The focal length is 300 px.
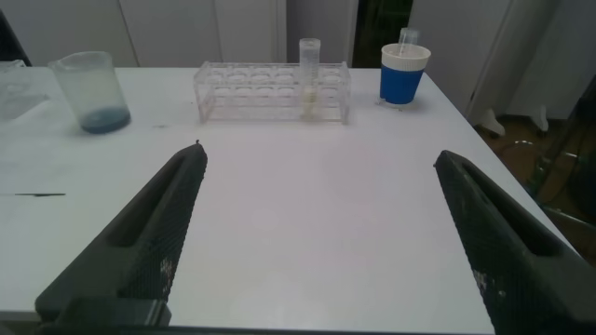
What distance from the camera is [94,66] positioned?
0.41 meters

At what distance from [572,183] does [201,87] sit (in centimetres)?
159.4

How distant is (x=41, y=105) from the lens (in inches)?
21.22

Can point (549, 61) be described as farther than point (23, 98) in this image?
Yes

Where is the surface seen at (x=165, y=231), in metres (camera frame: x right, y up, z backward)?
(-0.038, -0.018, -0.089)

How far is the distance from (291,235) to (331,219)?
4.8 centimetres

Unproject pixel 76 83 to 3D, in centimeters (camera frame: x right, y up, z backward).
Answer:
(-30.1, 12.1, -41.2)

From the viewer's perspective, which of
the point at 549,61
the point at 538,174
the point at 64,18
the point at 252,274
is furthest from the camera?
the point at 549,61

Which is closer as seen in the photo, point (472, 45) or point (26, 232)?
point (26, 232)

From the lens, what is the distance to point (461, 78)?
1.51 meters

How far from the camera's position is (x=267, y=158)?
0.41 metres

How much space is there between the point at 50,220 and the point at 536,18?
196.7cm

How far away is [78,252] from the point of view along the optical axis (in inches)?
11.58

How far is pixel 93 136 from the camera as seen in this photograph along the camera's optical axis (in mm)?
457

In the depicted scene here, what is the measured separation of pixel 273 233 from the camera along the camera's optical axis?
1.025ft

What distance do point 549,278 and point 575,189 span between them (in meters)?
1.66

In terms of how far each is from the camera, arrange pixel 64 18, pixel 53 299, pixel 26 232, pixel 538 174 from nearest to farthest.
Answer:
1. pixel 53 299
2. pixel 26 232
3. pixel 538 174
4. pixel 64 18

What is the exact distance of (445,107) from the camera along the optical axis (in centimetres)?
52.2

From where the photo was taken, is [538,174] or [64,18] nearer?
[538,174]

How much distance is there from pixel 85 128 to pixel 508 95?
6.640 feet

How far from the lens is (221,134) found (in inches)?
18.07

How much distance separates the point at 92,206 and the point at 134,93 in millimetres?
312

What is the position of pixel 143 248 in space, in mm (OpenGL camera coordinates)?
(-39, -20, -77)
